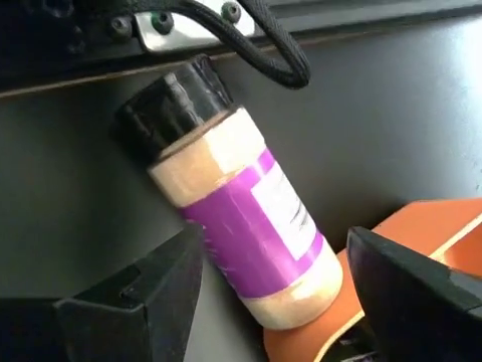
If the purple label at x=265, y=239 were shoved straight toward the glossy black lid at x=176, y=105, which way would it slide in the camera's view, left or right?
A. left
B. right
A. left
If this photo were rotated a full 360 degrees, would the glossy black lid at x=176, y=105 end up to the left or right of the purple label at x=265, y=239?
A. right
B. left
B. left
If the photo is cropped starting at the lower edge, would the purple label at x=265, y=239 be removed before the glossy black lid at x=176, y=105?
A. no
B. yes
B. yes
